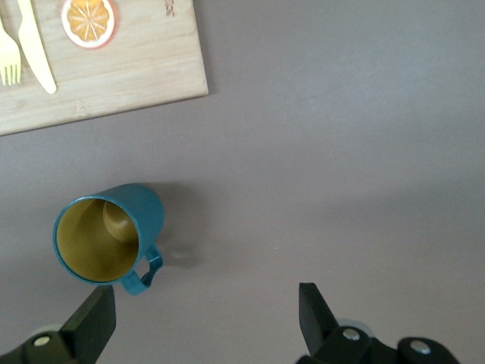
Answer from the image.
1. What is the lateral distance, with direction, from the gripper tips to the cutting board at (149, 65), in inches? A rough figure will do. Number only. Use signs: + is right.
-3
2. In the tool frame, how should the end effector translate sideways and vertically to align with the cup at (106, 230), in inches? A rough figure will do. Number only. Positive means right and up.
-5, -1
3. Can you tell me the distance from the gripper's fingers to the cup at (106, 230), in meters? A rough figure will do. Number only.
0.24
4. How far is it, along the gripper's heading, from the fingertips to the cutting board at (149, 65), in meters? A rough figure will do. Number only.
0.19
